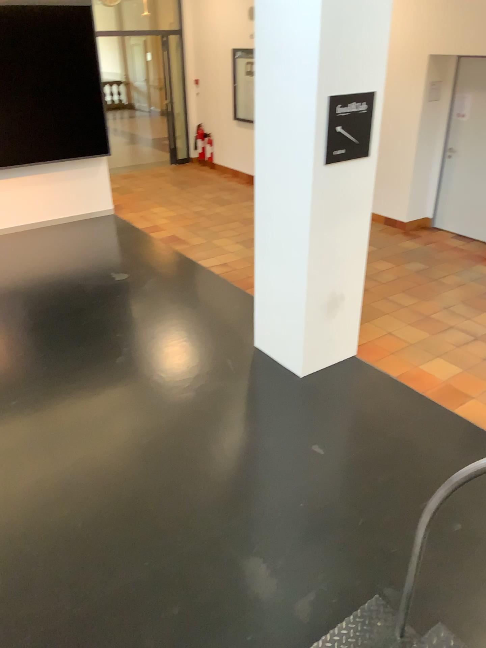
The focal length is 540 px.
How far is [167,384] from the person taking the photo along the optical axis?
405 cm

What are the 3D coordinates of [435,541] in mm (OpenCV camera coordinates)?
(1004, 1166, 2795)

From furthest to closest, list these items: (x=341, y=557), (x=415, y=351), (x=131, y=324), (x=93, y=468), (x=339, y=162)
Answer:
(x=131, y=324), (x=415, y=351), (x=339, y=162), (x=93, y=468), (x=341, y=557)

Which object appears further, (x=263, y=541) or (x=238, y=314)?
(x=238, y=314)

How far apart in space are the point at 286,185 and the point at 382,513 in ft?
7.05

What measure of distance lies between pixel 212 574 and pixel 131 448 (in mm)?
1067

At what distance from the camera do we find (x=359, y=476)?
3172mm

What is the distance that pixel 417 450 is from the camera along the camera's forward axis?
3.35 metres

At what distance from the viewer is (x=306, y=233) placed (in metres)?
3.59

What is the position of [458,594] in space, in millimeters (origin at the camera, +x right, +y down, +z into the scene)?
(1007, 1294, 2508)

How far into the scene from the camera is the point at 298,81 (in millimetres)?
3273

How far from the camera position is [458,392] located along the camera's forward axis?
390 centimetres

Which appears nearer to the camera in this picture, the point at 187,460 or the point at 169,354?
the point at 187,460

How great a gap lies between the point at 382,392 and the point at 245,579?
1829 millimetres

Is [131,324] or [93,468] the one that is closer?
[93,468]

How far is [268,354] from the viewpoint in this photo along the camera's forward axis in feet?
14.3

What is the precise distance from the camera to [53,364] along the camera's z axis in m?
4.27

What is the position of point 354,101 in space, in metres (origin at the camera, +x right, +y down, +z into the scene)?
(0.70, -1.34, 3.36)

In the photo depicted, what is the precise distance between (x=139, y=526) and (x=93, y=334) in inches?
86.4

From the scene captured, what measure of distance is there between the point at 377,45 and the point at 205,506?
290cm

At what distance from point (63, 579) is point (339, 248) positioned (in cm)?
262

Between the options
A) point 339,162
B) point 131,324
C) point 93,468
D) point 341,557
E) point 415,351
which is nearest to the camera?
point 341,557

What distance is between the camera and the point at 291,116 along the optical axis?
11.3ft
